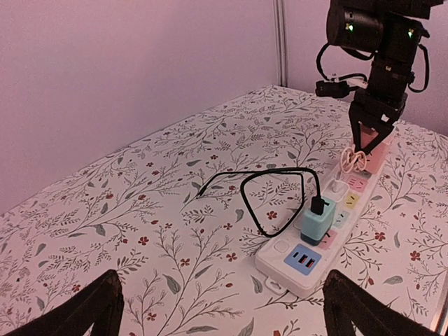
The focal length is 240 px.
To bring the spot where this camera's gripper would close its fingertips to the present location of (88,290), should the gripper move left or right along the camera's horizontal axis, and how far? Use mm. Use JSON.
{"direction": "left", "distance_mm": 50}

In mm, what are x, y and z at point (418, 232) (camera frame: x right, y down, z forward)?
(298, 103, 266)

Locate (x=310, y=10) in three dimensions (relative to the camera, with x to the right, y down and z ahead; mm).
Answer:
(313, -543, 683)

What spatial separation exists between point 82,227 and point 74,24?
0.427 m

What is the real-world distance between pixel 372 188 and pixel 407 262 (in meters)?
0.129

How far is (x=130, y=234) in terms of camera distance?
13.68 inches

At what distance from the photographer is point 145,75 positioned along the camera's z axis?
1.848 ft

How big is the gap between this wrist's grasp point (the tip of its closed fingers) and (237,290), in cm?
19.2

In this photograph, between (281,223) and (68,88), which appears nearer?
(281,223)

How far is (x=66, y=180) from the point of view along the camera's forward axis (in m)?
0.498

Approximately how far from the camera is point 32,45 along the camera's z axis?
0.350m

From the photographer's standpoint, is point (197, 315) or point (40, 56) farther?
point (40, 56)

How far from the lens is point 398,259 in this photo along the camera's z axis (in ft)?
0.797

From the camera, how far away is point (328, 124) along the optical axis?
0.571 metres

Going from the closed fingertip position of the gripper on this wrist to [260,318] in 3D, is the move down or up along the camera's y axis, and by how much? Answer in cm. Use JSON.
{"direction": "down", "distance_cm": 11.7}

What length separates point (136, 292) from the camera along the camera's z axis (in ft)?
0.858

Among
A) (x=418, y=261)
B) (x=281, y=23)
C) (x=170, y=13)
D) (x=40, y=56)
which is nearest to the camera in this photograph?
(x=418, y=261)

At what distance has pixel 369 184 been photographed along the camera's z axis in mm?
329

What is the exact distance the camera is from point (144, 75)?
0.561 metres

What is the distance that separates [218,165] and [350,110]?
273 millimetres

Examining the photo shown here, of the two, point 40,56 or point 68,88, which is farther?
point 68,88

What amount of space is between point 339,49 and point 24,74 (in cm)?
90.5

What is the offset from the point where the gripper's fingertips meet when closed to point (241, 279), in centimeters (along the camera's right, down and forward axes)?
(2.3, 8.8, 17.5)

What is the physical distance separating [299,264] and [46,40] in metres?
0.610

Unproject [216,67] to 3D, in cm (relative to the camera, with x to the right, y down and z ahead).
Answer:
(-1.6, -30.1, 70.0)

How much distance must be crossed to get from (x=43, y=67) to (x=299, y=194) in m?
0.575

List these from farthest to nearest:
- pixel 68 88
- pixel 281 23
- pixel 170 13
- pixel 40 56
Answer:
pixel 281 23 → pixel 170 13 → pixel 68 88 → pixel 40 56
